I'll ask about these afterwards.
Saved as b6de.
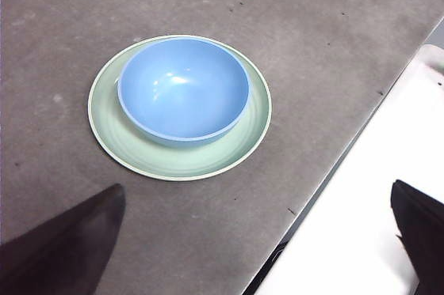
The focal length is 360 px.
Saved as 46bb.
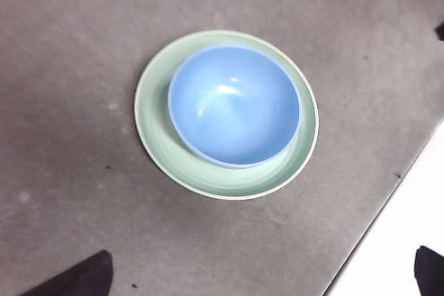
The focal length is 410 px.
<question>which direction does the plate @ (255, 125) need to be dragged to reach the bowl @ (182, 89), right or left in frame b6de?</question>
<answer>left</answer>
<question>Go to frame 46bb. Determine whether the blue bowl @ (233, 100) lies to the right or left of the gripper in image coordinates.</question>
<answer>left</answer>
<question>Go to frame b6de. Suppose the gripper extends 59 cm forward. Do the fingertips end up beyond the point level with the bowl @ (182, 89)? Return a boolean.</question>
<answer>true</answer>
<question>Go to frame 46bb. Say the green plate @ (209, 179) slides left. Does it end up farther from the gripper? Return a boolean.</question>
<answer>true</answer>
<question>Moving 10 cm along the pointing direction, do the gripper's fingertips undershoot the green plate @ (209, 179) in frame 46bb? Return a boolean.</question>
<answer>true</answer>
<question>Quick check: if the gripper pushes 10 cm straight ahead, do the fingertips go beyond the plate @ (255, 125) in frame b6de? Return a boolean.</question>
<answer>false</answer>
